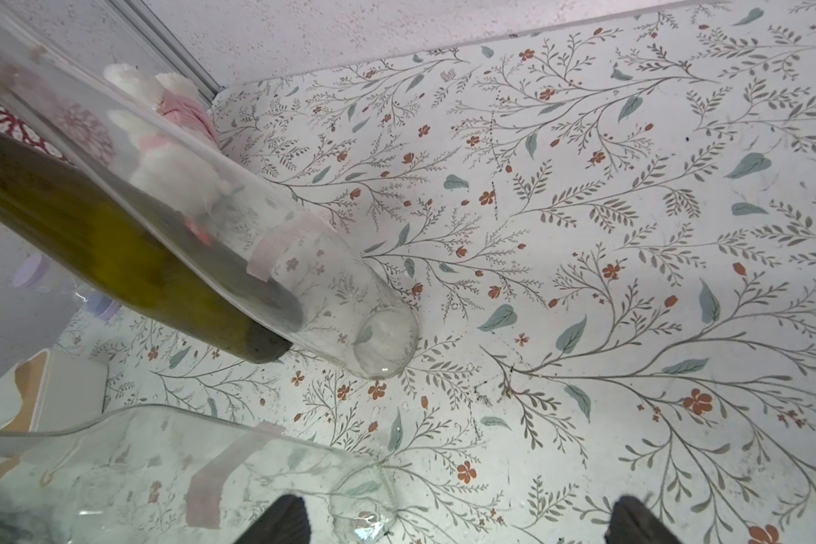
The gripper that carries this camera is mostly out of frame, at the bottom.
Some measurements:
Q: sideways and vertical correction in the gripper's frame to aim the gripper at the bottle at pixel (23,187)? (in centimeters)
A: left 26.6 centimeters, up 3.3 centimeters
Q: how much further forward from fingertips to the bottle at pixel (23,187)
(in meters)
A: approx. 0.179 meters
